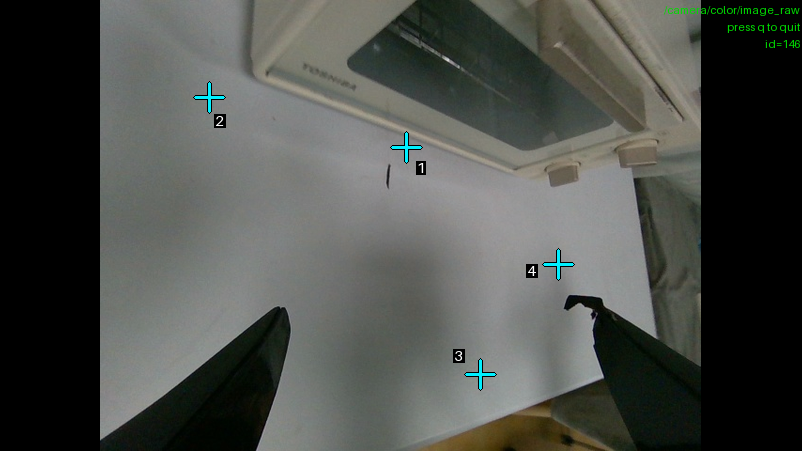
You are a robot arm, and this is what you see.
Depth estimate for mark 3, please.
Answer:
The depth is 0.375 m.
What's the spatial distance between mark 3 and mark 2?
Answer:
Somewhere around 0.336 m.
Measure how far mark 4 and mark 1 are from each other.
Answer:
Straight line: 0.307 m.
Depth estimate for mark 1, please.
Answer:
0.357 m.
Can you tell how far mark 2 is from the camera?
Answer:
It's about 0.242 m away.
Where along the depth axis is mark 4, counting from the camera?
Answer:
It's 0.530 m away.
